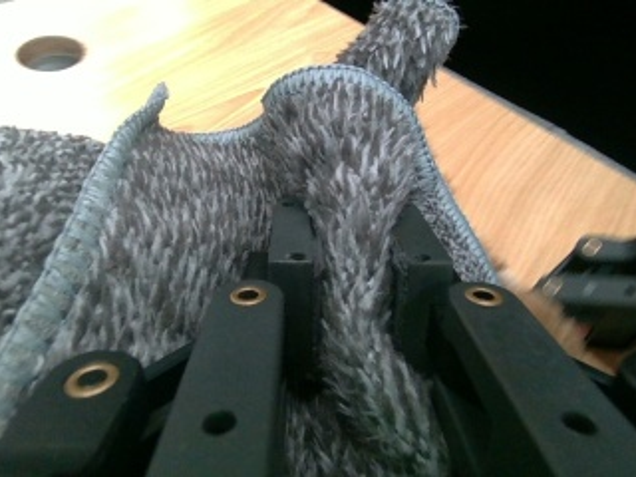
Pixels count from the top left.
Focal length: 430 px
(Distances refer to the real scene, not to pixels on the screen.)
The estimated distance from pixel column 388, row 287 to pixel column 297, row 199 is 32mm.
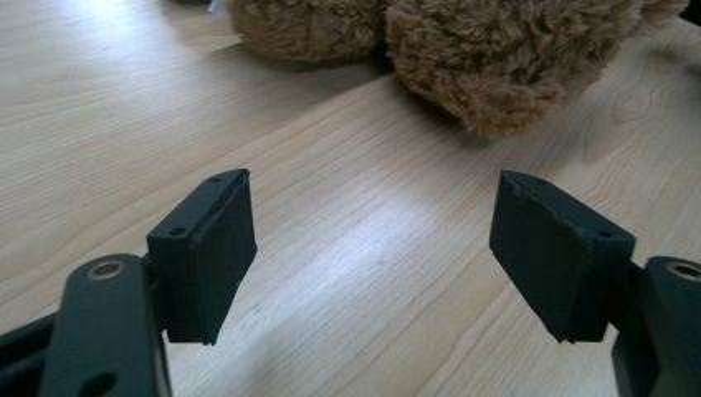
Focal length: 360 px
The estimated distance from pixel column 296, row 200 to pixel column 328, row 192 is 16mm.
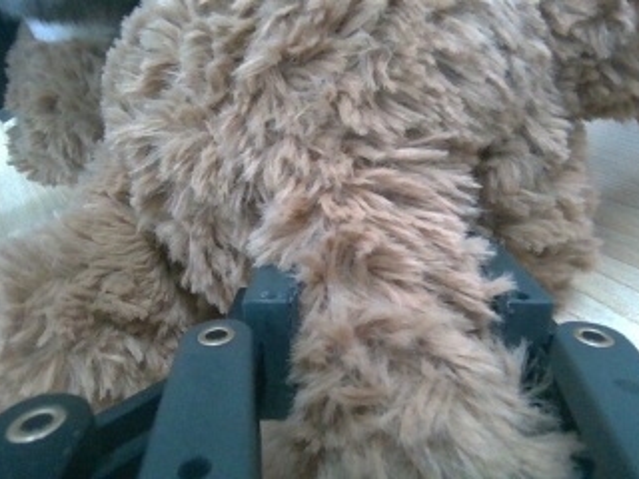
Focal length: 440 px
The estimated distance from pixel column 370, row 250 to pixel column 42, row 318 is 69mm.
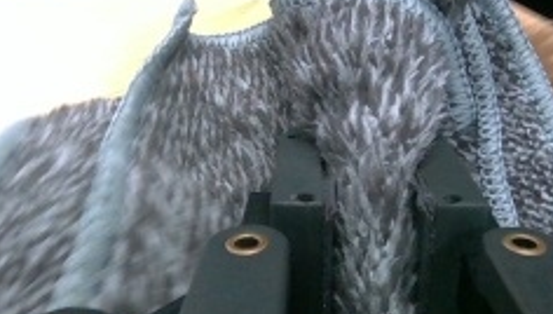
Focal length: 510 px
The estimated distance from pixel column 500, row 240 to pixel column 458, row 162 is 23mm.
